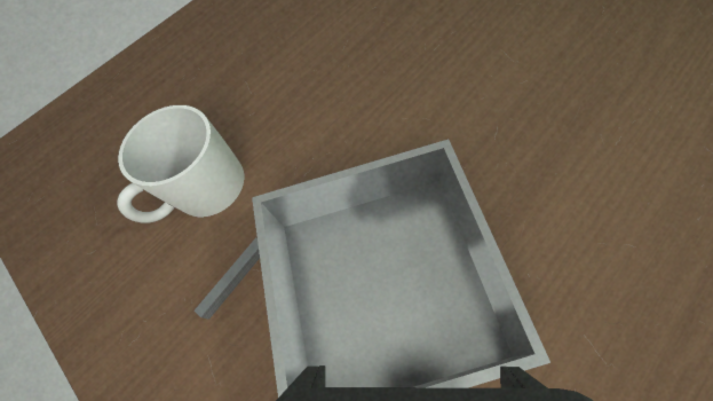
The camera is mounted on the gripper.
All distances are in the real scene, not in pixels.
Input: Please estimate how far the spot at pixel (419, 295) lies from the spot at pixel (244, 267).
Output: 0.15m
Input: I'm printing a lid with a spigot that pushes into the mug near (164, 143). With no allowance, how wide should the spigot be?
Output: 0.07m
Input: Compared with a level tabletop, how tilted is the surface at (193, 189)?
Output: 88 deg
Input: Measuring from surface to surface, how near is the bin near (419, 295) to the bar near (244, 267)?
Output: 0.01m
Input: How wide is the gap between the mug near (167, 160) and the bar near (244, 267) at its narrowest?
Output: 0.05m
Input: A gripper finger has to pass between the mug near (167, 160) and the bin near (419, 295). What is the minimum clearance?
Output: 0.05m
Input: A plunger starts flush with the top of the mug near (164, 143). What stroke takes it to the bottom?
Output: 0.07m
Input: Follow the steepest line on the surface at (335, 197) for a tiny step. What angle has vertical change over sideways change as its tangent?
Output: 90 deg
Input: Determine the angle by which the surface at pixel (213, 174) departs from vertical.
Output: 2 deg
